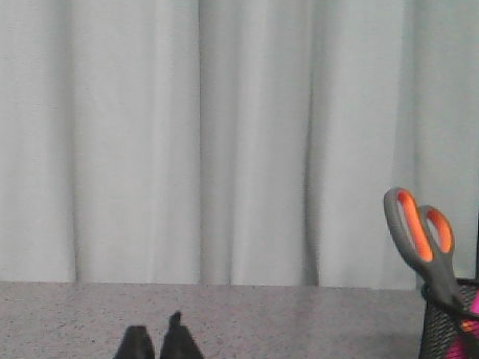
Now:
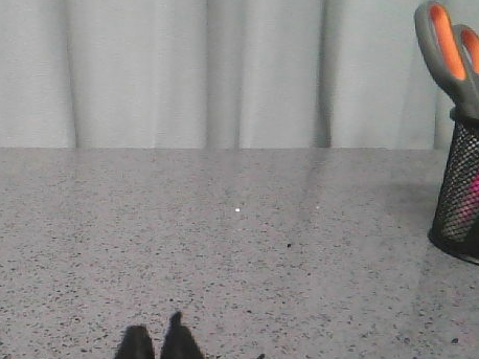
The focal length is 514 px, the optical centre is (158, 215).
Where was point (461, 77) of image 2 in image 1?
[428, 259]
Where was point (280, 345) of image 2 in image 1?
out of view
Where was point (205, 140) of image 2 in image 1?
[199, 276]
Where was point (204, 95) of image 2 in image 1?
[198, 236]
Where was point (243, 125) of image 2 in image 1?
[234, 263]
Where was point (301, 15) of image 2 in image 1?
[286, 168]
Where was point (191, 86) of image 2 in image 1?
[186, 228]
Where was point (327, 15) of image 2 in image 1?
[310, 166]
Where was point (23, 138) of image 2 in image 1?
[26, 273]
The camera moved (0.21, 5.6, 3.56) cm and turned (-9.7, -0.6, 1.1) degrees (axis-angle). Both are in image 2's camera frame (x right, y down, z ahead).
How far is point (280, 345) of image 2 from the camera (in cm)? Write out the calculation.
Same point in image 1: out of view, so can't triangulate
Depth by eye ≈ 26.7 cm
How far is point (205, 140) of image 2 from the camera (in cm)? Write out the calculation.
Same point in image 1: (199, 276)
Lens distortion: small
Corrected for the turn = (199, 276) rotated by (9.7, 0.6, -1.1) degrees = (205, 188)
Parallax in y = 188 - 140 = 48 px
Pixels from centre = 188 - 215 = -27 px
Depth = (focal length · move down - pixels from centre · move ahead) / parallax = (514 · 5.6 - (-27) · 3.56) / 48 = (2878.4 - (-96.12)) / 48 = 2974.52 / 48 = 62.0 cm
